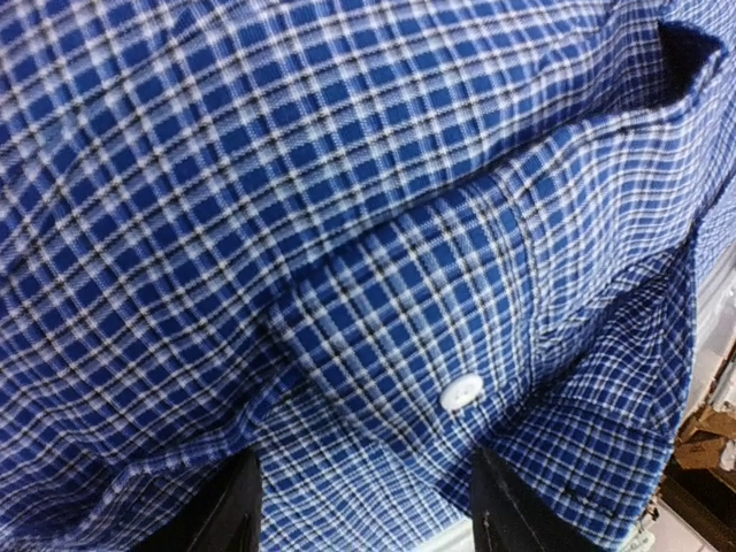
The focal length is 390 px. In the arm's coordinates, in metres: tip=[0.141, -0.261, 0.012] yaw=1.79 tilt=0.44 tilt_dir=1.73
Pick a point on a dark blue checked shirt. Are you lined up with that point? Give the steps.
Dark blue checked shirt: at (288, 215)
Where the gripper would land: (347, 436)
Offset right in the image ≈ -0.009 m
Offset up in the image ≈ 0.065 m
Image right, in the arm's axes = (cos(yaw), sin(yaw)) = (cos(1.79), sin(1.79)) = (-0.217, 0.976)
Image up, in the arm's axes = (-sin(yaw), cos(yaw)) = (-0.976, -0.217)
Move = offset right × image right + offset up × image up = -0.009 × (-0.217, 0.976) + 0.065 × (-0.976, -0.217) = (-0.061, -0.023) m
Goal = tip + move = (0.141, -0.261) + (-0.061, -0.023) = (0.080, -0.284) m
Length of the move = √((-0.061)² + (-0.023)²) = 0.065 m
Lined up (within 0.02 m)? 0.065 ≥ 0.02, so no
